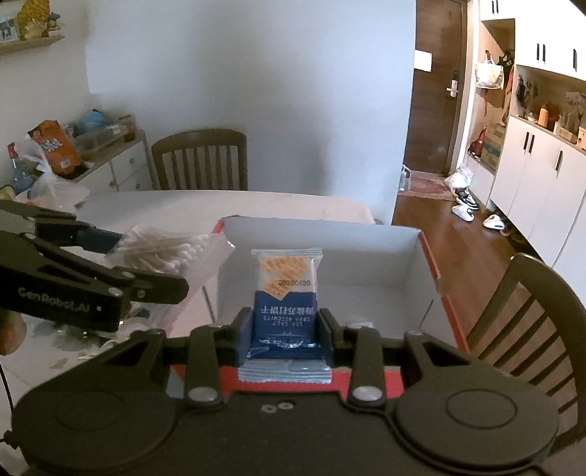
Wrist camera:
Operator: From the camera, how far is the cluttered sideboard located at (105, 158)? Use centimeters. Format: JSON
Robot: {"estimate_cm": 93.8}
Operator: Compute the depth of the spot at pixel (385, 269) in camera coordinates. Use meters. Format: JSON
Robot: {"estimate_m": 0.378}
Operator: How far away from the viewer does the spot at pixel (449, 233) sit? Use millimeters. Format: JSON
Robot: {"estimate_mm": 1779}
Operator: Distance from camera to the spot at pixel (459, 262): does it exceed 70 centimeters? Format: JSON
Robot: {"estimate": true}
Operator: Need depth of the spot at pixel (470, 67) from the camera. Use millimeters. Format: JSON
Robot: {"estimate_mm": 1782}
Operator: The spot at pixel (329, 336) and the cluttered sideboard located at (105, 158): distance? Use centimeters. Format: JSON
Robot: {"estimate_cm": 121.7}
